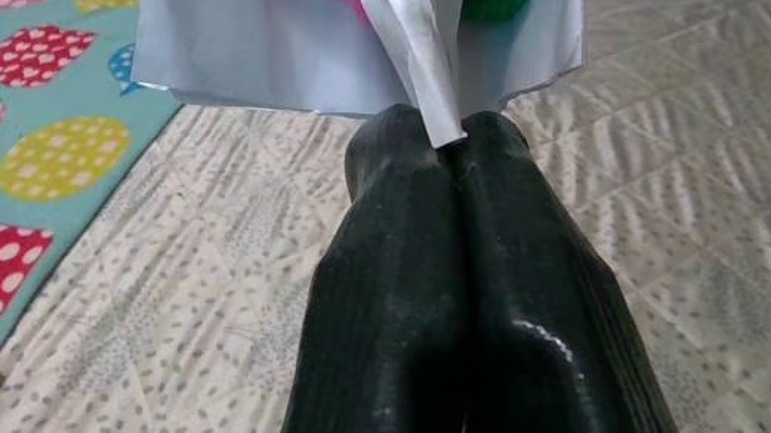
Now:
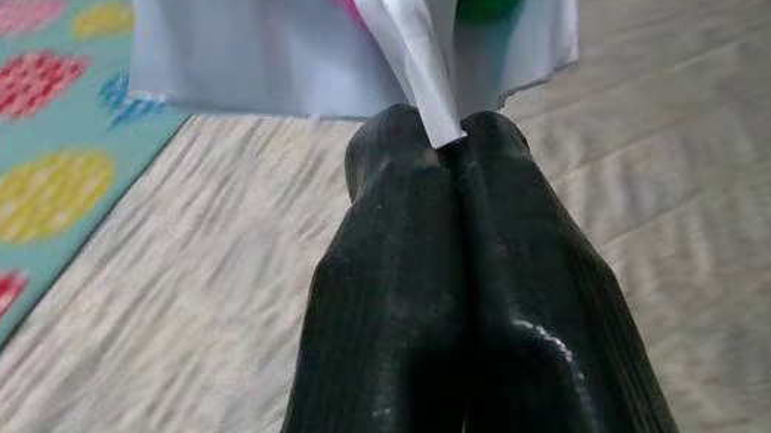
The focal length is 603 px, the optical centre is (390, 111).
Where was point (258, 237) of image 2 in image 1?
[271, 195]
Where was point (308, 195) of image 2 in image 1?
[317, 157]
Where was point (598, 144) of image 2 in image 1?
[589, 109]
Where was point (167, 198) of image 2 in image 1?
[182, 161]
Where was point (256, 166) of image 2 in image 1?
[266, 130]
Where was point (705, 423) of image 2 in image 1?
[687, 351]
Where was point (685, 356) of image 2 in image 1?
[669, 295]
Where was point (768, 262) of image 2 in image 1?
[745, 213]
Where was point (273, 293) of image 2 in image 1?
[287, 246]
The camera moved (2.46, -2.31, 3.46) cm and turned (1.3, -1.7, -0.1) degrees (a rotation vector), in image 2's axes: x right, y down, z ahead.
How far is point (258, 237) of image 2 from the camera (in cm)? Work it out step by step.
Match in image 1: (271, 195)
Lens distortion: small
Without the rotation = (271, 195) rotated by (-1.3, 1.7, 0.1) degrees = (289, 208)
Disparity in x = 289 - 258 = 31 px
Pixels from centre = 289 - 390 = -101 px
Depth = (focal length * move right - pixels from centre * move ahead) / disparity = (603 * 2.46 - (-101) * 3.46) / 31 = (1483.38 - (-349.46)) / 31 = 1832.84 / 31 = 59.1 cm
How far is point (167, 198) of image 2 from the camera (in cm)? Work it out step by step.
Match in image 1: (182, 161)
Lens distortion: small
Without the rotation = (182, 161) rotated by (-1.3, 1.7, 0.1) degrees = (201, 174)
Disparity in x = 201 - 167 = 34 px
Pixels from centre = 201 - 390 = -189 px
Depth = (focal length * move right - pixels from centre * move ahead) / disparity = (603 * 2.46 - (-189) * 3.46) / 34 = (1483.38 - (-653.94)) / 34 = 2137.32 / 34 = 62.9 cm
